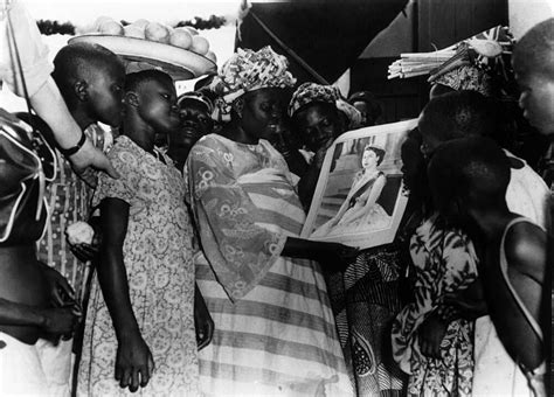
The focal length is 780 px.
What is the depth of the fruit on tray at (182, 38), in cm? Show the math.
Opposite edges: (169, 39), (192, 39)
Real span ≈ 7.1 cm
Apparent span = 192 - 169 = 23 px
Depth = focal length × real span / apparent span = 780 × 7.1 / 23 = 240.8 cm
